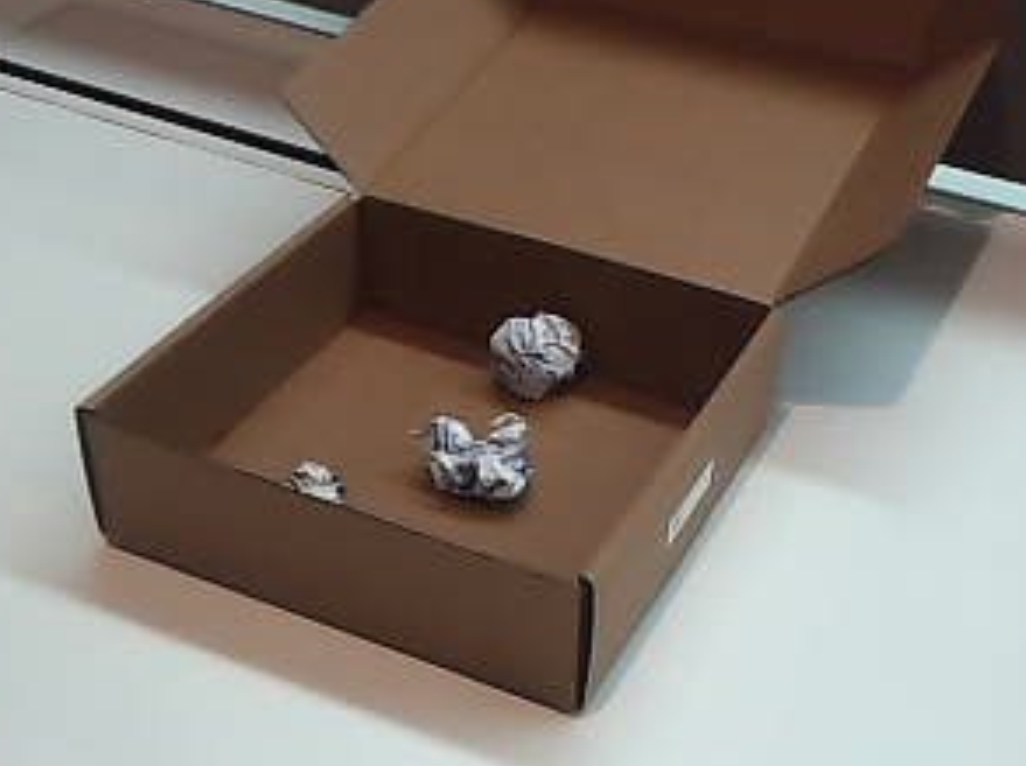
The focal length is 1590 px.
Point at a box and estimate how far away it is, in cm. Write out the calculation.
Location: (646, 127)
Edge pixels: (288, 88), (772, 402)
Size in pixels = sqrt((772 - 288)^2 + (402 - 88)^2) = 577 px
Physical size ≈ 25.9 cm
Depth = focal length * physical size / size in pixels = 1590 * 25.9 / 577 = 71.4 cm
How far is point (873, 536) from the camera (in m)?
0.624
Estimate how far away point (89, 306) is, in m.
0.733
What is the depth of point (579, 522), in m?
0.621
